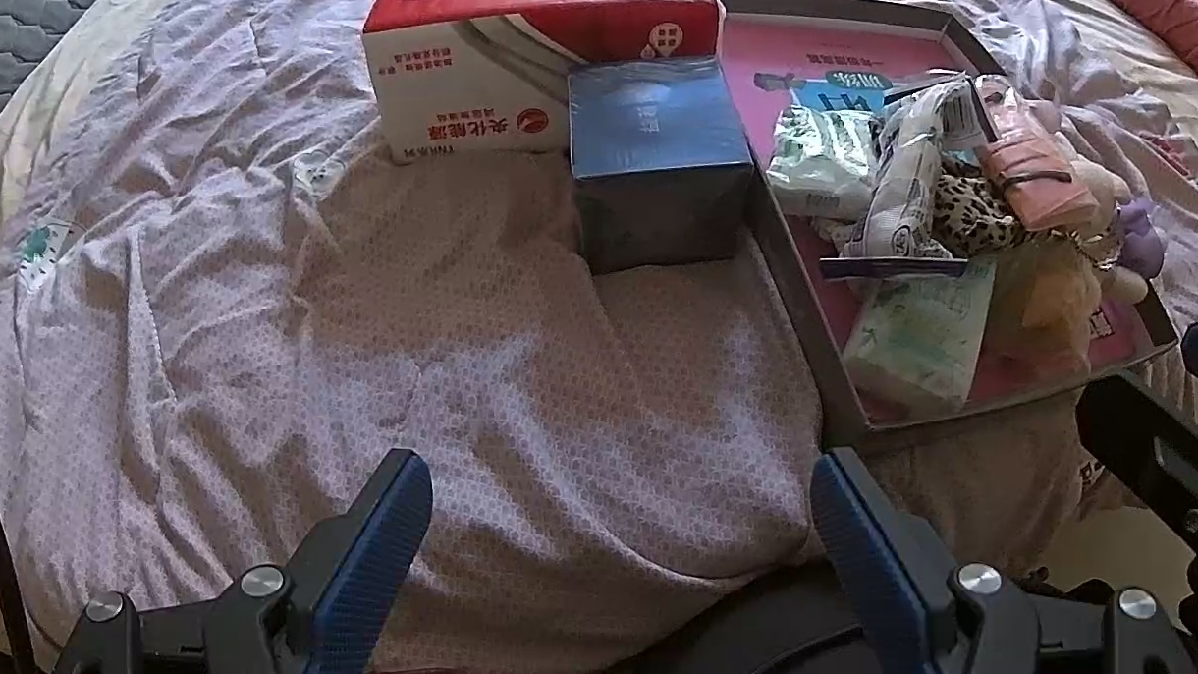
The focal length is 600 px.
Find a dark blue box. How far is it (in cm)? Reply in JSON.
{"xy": [657, 170], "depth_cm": 23.6}
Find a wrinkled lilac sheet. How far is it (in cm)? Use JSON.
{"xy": [338, 249], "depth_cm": 26.9}
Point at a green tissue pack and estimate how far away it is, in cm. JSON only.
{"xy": [922, 332], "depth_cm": 21.4}
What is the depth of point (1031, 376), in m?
0.226
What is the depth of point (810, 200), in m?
0.256
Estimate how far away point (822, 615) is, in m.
0.189
